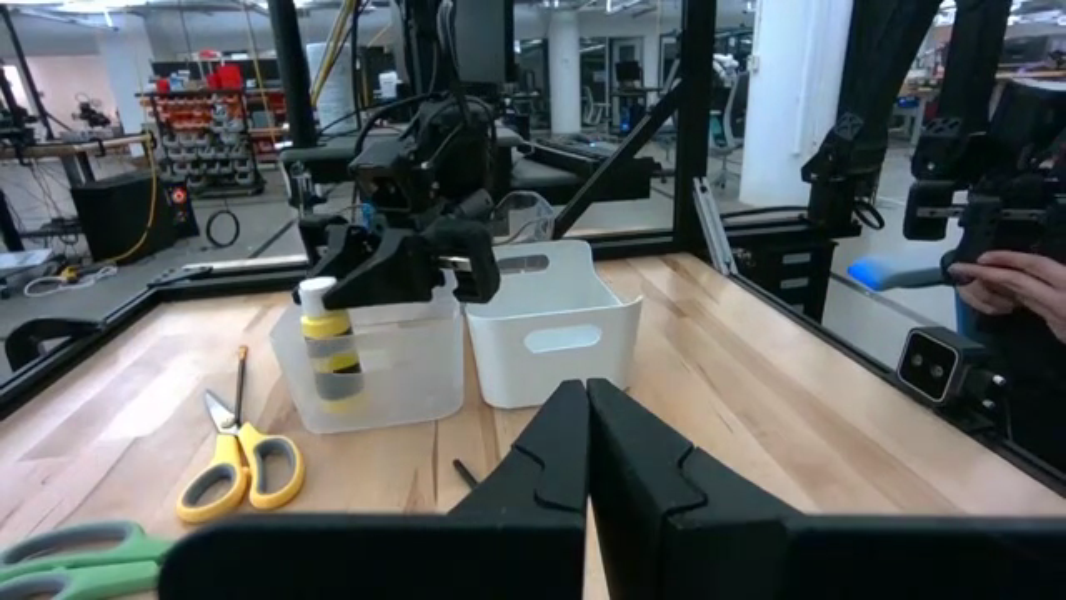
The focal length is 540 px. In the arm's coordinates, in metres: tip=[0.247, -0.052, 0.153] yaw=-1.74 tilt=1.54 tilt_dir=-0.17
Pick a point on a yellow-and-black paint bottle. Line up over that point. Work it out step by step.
Yellow-and-black paint bottle: pixel (330, 339)
Going straight down, the gripper lands: below the picture
Error right in the picture ≈ -0.162 m
Error up in the picture ≈ 0.249 m
Picture right, in the arm's axes = (cos(yaw), sin(yaw)) = (cos(-1.74), sin(-1.74)) = (-0.168, -0.986)
Picture up, in the arm's axes = (-sin(yaw), cos(yaw)) = (0.986, -0.168)
Move = error right × picture right + error up × picture up = -0.162 × (-0.168, -0.986) + 0.249 × (0.986, -0.168) = (0.273, 0.118) m
Target = tip + move = (0.247, -0.052) + (0.273, 0.118) = (0.520, 0.066) m
Distance to move = √(0.273² + 0.118²) = 0.297 m
Lined up to begin with (within 0.02 m)? 0.297 ≥ 0.02, so no
